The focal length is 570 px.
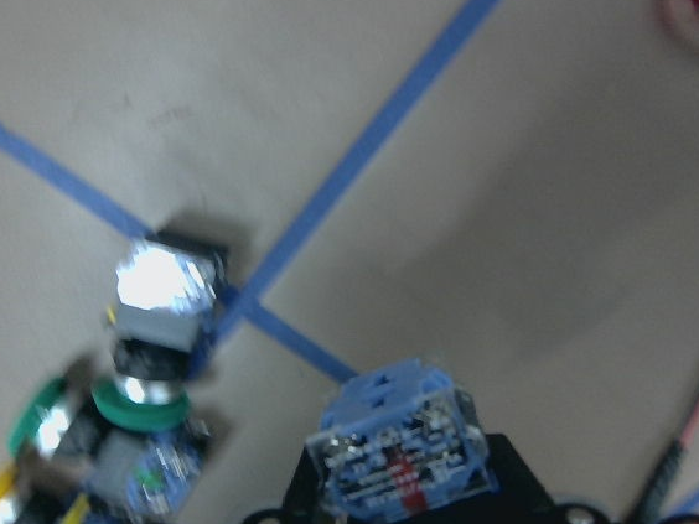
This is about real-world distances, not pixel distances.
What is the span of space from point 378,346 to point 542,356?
3.09 inches

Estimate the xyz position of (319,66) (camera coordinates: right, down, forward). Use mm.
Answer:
(-12, -80, 235)

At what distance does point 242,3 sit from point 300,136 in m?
0.057

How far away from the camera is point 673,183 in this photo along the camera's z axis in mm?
245

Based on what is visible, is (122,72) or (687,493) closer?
(122,72)

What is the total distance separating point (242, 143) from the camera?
0.245 m

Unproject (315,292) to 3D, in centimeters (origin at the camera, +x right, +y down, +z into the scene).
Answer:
(-1.6, 1.4, 26.6)

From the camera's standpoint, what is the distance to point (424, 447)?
137 mm

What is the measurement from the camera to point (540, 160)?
244 millimetres

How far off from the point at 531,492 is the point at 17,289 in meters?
0.246

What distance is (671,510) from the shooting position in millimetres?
297

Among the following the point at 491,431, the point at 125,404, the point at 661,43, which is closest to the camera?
the point at 661,43

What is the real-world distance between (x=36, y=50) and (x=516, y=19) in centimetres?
19.6

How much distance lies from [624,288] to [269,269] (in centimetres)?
16.3

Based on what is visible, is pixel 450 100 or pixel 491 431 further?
pixel 491 431

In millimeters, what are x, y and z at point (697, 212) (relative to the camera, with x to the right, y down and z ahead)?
(153, -22, 248)

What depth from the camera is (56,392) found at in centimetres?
26.5

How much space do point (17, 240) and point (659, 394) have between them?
12.25 inches

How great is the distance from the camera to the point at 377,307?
26.7cm

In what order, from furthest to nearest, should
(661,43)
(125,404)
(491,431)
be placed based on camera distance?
(491,431)
(125,404)
(661,43)

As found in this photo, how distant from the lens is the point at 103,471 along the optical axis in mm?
258

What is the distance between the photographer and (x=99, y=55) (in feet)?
0.776

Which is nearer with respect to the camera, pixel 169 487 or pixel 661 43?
pixel 661 43
